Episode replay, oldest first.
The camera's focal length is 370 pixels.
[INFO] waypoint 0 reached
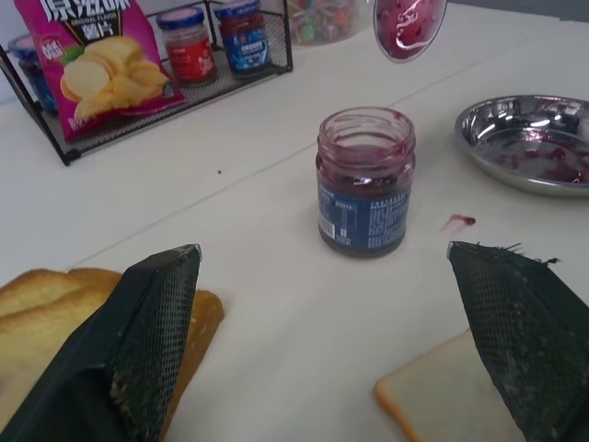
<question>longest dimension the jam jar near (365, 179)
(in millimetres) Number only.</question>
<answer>90</answer>
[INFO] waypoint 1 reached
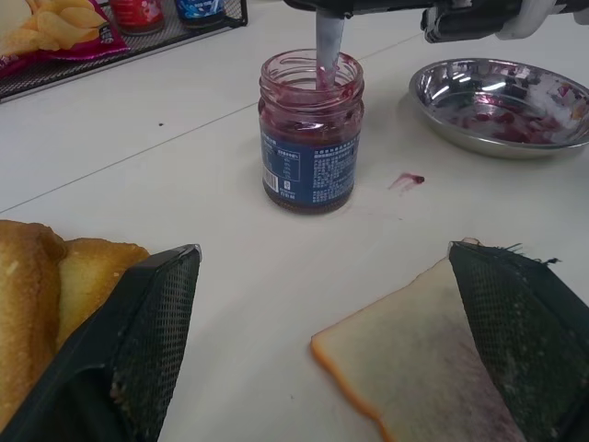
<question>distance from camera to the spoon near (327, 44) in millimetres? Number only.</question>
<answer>181</answer>
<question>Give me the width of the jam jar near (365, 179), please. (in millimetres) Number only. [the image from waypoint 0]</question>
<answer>53</answer>
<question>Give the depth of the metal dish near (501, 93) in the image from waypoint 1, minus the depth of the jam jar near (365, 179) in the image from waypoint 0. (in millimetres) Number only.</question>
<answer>115</answer>
